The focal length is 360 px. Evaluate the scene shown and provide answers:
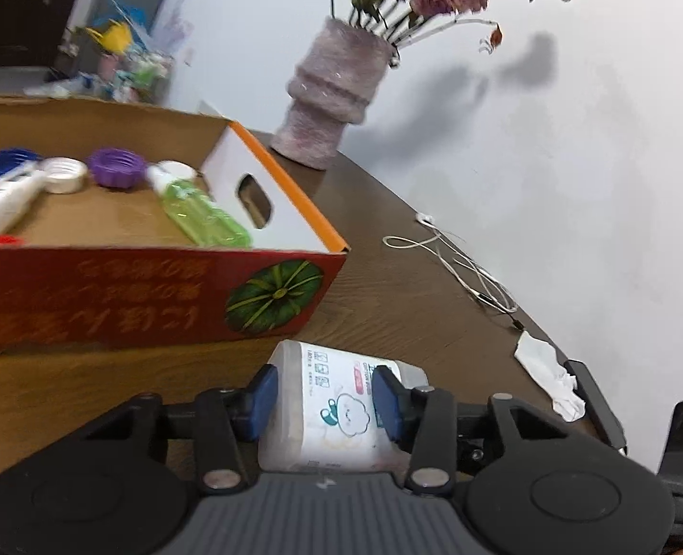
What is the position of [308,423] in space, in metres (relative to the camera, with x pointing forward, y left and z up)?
(0.117, 0.011, -0.051)

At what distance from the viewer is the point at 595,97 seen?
15.78 inches

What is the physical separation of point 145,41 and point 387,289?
7.258 ft

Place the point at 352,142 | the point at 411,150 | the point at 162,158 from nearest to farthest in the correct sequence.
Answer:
the point at 162,158
the point at 411,150
the point at 352,142

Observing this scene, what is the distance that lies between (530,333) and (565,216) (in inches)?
7.44

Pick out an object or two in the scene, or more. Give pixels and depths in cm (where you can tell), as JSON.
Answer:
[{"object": "red cardboard box", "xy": [139, 294], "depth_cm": 14.0}, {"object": "purple cap", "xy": [117, 167], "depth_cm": 25.2}, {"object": "white cable", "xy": [463, 265]}, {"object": "green bottle", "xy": [201, 213], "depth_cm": 24.6}, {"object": "crumpled tissue", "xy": [549, 370], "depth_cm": 38.1}, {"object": "white plastic container", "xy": [334, 399], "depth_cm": 12.8}]

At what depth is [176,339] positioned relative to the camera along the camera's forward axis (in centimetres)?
17.5

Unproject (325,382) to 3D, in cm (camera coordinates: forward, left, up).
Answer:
(13.3, 0.6, -4.0)

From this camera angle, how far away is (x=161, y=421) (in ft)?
0.267

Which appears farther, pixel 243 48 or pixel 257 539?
pixel 243 48

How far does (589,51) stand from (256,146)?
21.83 inches

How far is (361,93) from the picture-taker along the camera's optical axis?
0.483m

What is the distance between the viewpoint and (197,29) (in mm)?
1345

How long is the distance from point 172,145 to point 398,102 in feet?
1.652

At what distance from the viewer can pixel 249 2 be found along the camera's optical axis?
1049 mm

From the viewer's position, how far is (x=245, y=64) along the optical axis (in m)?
1.062

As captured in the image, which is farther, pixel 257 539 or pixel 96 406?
pixel 96 406

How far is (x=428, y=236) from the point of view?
1.826 ft
